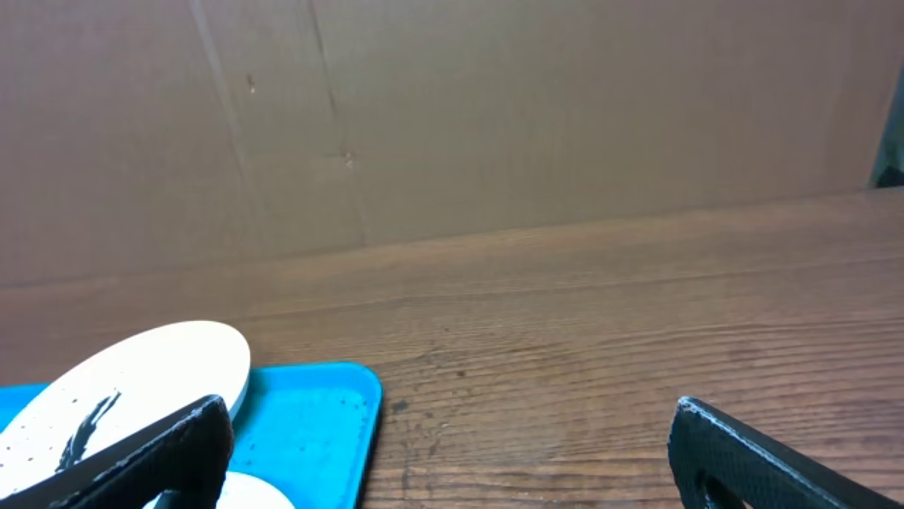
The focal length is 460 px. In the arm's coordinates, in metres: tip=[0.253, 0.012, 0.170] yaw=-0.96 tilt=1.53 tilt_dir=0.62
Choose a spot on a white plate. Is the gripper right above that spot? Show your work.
White plate: at (180, 362)
Spot straight below the gripper: below the picture
Error right in the picture ≈ -0.274 m
Error up in the picture ≈ 0.256 m
Picture right, in the arm's axes = (cos(yaw), sin(yaw)) = (cos(-0.96), sin(-0.96)) = (0.574, -0.819)
Picture up, in the arm's axes = (-sin(yaw), cos(yaw)) = (0.819, 0.574)
Move = error right * picture right + error up * picture up = -0.274 * (0.574, -0.819) + 0.256 * (0.819, 0.574) = (0.052, 0.371) m
New position = tip + move = (0.253, 0.012) + (0.052, 0.371) = (0.305, 0.383) m
Length of the move = sqrt(0.052^2 + 0.371^2) = 0.375 m
Lined up (within 0.02 m)? 0.375 >= 0.02, so no
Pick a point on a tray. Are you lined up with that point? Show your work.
Tray: at (308, 414)
Spot straight below the gripper: below the picture
Error right in the picture ≈ -0.138 m
Error up in the picture ≈ 0.192 m
Picture right, in the arm's axes = (cos(yaw), sin(yaw)) = (cos(-0.96), sin(-0.96)) = (0.574, -0.819)
Picture up, in the arm's axes = (-sin(yaw), cos(yaw)) = (0.819, 0.574)
Move = error right * picture right + error up * picture up = -0.138 * (0.574, -0.819) + 0.192 * (0.819, 0.574) = (0.078, 0.223) m
New position = tip + move = (0.253, 0.012) + (0.078, 0.223) = (0.331, 0.235) m
Length of the move = sqrt(0.078^2 + 0.223^2) = 0.236 m
Lined up (within 0.02 m)? 0.236 >= 0.02, so no
